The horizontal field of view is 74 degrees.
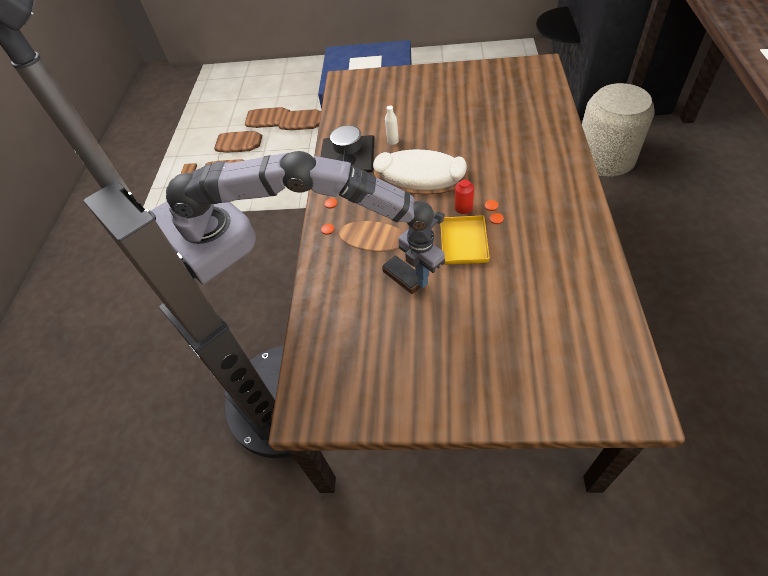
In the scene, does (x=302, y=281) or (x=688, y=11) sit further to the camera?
(x=688, y=11)

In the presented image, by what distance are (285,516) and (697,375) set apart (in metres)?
1.68

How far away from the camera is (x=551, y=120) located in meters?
1.91

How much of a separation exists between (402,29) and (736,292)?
265.2cm

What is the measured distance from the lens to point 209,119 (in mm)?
3374

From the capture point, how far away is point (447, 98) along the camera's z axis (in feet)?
6.75

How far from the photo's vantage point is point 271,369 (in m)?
2.04

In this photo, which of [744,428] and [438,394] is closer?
[438,394]

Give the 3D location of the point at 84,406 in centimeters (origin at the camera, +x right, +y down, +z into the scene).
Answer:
(-129.2, 51.1, 220.5)

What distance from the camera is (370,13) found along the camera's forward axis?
3.47m

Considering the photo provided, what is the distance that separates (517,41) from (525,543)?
3.21 metres

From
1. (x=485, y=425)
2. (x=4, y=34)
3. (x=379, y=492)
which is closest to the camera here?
(x=4, y=34)

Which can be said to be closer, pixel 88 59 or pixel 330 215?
pixel 330 215

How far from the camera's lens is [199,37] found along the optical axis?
3.63 m

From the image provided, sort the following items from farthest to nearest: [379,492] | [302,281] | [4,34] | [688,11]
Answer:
[688,11]
[379,492]
[302,281]
[4,34]

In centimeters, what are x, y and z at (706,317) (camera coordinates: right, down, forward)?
(136.8, 12.5, 216.9)

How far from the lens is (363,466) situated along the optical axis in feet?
6.36

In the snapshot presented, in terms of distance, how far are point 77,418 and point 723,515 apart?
2.50 meters

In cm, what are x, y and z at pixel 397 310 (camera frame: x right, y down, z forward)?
(3.9, 6.5, 147.5)

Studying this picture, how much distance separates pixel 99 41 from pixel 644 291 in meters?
3.63

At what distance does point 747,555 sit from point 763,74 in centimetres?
157.5

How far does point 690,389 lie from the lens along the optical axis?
1.99 meters

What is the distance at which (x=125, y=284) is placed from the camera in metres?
2.60
